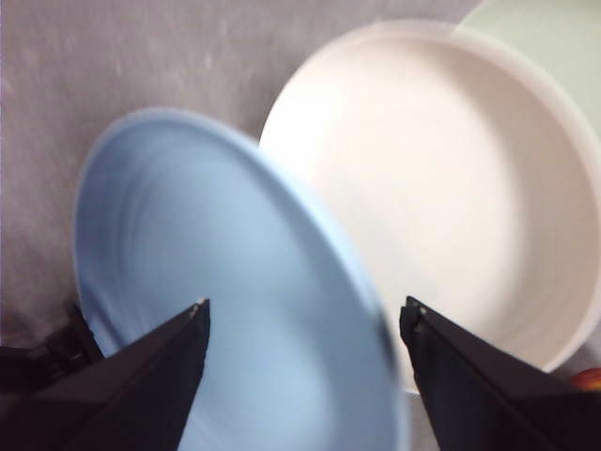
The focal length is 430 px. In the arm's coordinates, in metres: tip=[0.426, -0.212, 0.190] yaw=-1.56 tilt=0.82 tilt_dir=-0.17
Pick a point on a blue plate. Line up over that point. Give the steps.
Blue plate: pixel (217, 283)
Spot straight below the gripper: (279, 348)
Offset right in the picture ≈ -0.030 m
Offset up in the picture ≈ 0.031 m
Picture right, in the arm's axes = (cos(yaw), sin(yaw)) = (cos(-1.56), sin(-1.56)) = (0.011, -1.000)
Picture up, in the arm's axes = (-sin(yaw), cos(yaw)) = (1.000, 0.011)
Move = offset right * picture right + offset up * picture up = -0.030 * (0.011, -1.000) + 0.031 * (1.000, 0.011) = (0.031, 0.030) m
New position = tip + move = (0.426, -0.212) + (0.031, 0.030) = (0.457, -0.182) m
Length of the move = sqrt(0.031^2 + 0.030^2) = 0.043 m
Lined up to begin with (within 0.02 m)? 0.043 >= 0.02, so no
